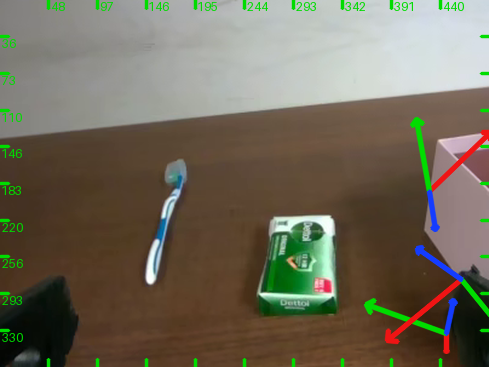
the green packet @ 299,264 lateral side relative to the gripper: right
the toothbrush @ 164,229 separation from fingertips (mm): 300
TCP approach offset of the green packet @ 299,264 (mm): 157
